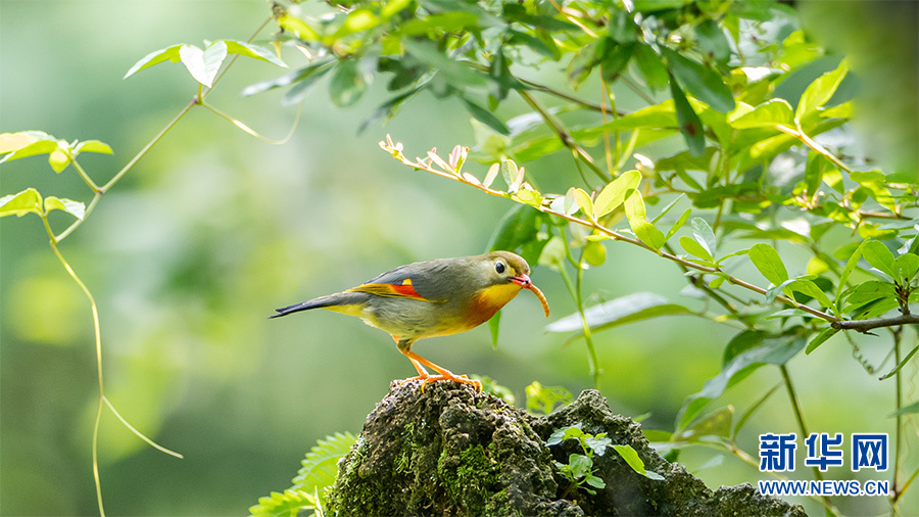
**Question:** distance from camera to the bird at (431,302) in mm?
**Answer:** Around 530 millimetres.

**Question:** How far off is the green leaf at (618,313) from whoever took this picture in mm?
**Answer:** Close to 581 millimetres.

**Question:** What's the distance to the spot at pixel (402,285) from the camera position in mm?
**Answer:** Approximately 537 millimetres.

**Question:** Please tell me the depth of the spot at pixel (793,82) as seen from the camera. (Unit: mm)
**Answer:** Roughly 548 millimetres from the viewpoint.

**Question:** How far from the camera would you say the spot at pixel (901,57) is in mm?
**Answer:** Somewhere near 290 millimetres.

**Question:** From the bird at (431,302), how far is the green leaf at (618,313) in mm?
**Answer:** It comes to 113 millimetres.

